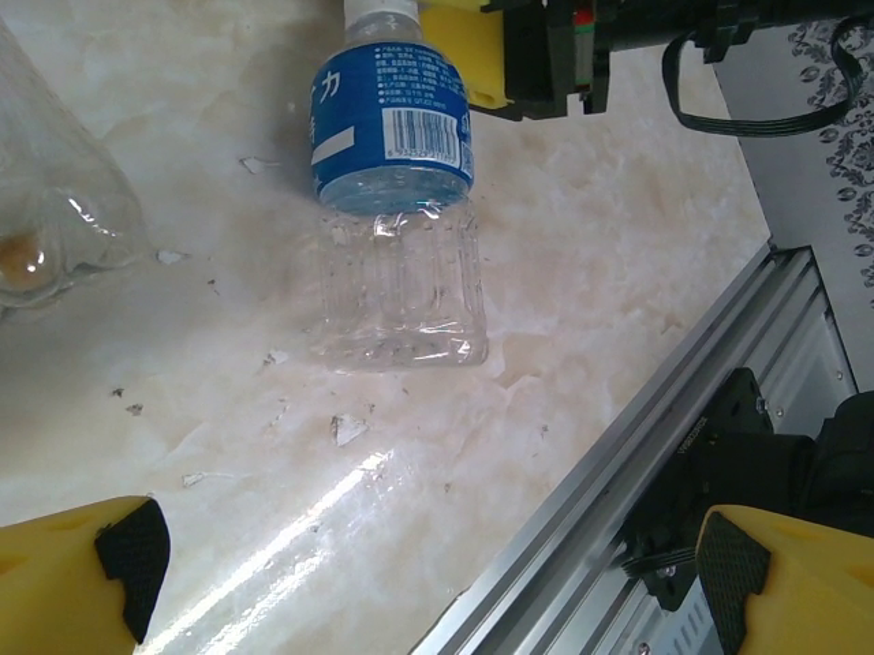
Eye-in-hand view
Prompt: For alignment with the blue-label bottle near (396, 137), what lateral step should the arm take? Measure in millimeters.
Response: left 13 millimeters

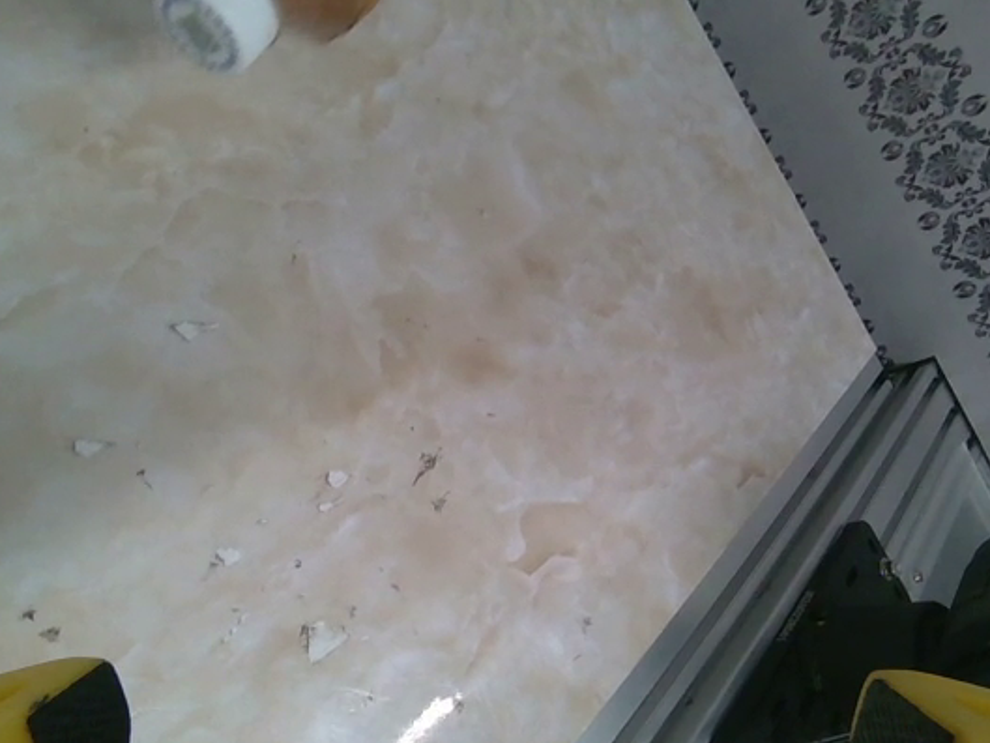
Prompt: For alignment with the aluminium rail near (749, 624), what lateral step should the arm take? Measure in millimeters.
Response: right 135 millimeters

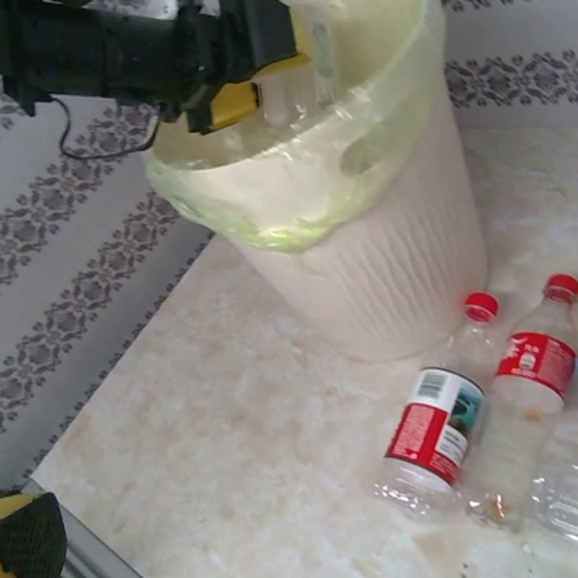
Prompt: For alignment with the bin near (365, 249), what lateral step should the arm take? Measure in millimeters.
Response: right 36 millimeters

